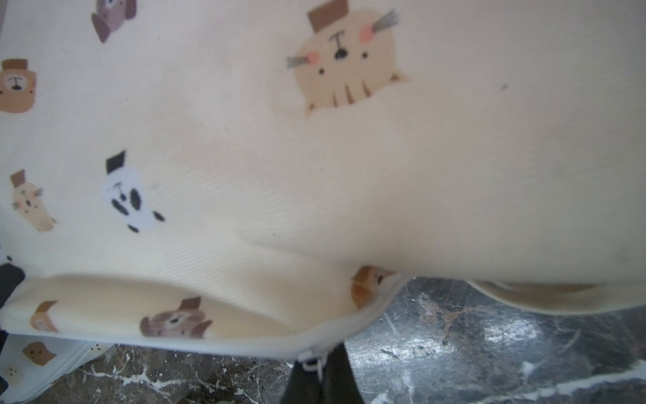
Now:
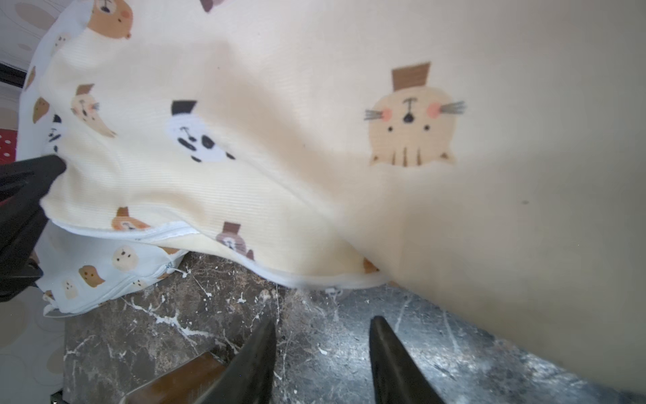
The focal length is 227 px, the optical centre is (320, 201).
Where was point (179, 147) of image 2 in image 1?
[114, 213]
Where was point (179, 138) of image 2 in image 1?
[112, 200]
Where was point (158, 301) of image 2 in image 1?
[123, 361]
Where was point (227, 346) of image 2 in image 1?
[202, 387]
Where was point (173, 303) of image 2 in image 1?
[140, 359]
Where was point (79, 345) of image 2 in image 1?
out of view
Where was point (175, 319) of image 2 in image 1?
[143, 375]
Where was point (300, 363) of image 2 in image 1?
[273, 383]
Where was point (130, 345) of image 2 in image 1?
out of view
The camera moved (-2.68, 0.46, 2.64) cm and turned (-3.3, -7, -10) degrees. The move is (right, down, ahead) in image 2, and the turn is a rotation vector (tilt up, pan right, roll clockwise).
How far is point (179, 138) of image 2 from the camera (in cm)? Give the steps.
Same point in image 1: (112, 200)
Lens distortion: small
With the camera's turn undone = (112, 200) rotated by (3.3, 7, 10) degrees = (161, 157)
Shift in y = 157 - 138 = 19 px
Pixels from centre = 157 - 201 = -44 px
Depth = (focal length * move down - pixels from centre * move ahead) / shift = (227 * 0.46 - (-44) * 2.64) / 19 = (104.42 - (-116.16)) / 19 = 220.58 / 19 = 11.6 cm
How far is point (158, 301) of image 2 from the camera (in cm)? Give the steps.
Same point in image 1: (123, 361)
Lens distortion: small, but non-square pixels can throw off triangulation
Depth by eye ≈ 33.5 cm
